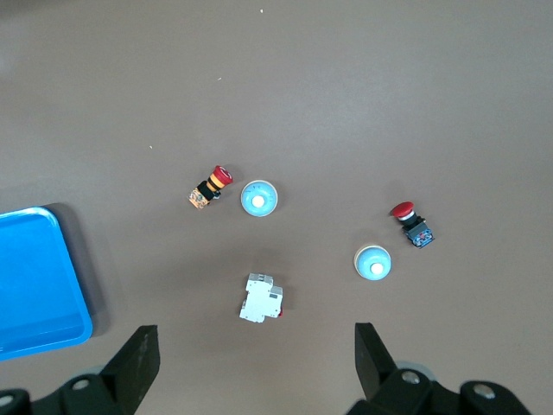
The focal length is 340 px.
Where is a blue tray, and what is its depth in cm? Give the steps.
Location: (45, 316)
Edges: (18, 211), (47, 350)
Size in pixels = √((47 − 18)² + (350 − 211)²) = 142 px
Actual size ≈ 26.3 cm
Depth = focal length × actual size ÷ size in pixels = 340 × 26.3 ÷ 142 = 63.0 cm
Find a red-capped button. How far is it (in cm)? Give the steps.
Location: (403, 207)
Edges: (392, 215), (413, 204)
Size in pixels = √((413 − 392)² + (215 − 204)²) = 24 px
Actual size ≈ 3.8 cm
Depth = focal length × actual size ÷ size in pixels = 340 × 3.8 ÷ 24 = 53.8 cm
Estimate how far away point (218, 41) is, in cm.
55.1
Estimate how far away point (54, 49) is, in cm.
55.8
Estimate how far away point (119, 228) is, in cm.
60.7
